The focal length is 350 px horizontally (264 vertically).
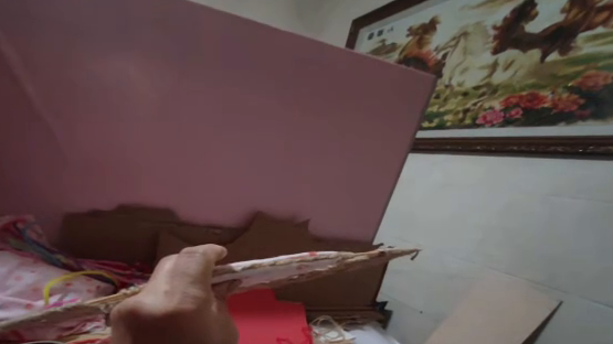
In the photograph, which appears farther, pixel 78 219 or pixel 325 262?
pixel 78 219

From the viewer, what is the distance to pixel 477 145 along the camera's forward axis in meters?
1.647

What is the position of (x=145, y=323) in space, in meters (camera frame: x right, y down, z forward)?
(-0.074, 0.090, 0.135)

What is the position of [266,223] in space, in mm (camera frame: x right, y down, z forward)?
(-73, 121, 635)

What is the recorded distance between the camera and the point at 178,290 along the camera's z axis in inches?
5.76

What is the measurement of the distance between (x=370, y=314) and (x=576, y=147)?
44.43 inches

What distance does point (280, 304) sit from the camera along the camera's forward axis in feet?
1.871

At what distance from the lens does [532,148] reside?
4.759 feet

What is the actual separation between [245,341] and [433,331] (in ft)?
4.608

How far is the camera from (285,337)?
46.0cm

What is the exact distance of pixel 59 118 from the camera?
51.6 centimetres

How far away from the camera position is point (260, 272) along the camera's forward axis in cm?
21.8

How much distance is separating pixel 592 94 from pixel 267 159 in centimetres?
125.9

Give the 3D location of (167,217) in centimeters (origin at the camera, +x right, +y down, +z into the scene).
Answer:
(-23.6, 9.7, 56.9)

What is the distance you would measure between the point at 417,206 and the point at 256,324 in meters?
1.464

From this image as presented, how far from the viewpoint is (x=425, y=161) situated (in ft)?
6.028

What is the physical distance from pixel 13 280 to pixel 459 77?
6.216 ft

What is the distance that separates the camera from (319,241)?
2.218 feet

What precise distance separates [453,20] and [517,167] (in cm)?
90.5
